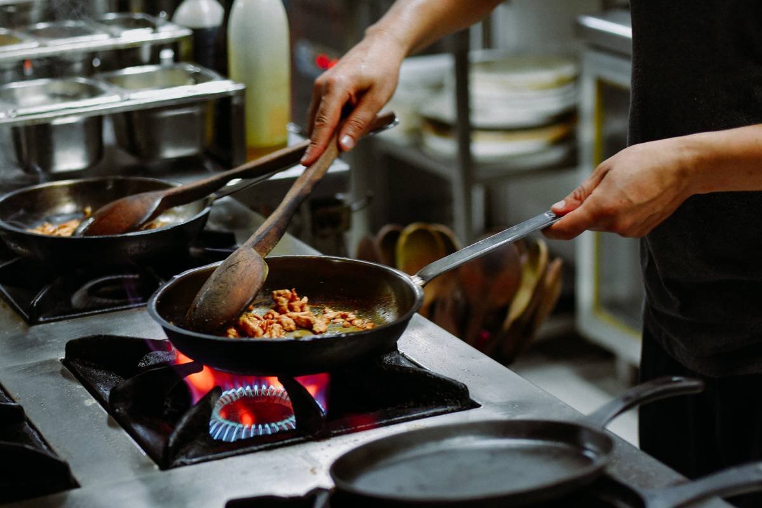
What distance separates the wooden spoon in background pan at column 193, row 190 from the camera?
Roughly 1.41 m.
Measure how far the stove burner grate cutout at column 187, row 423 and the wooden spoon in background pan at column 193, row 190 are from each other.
Roughly 0.42 m.
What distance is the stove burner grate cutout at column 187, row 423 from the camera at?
Roughly 1.05 m.
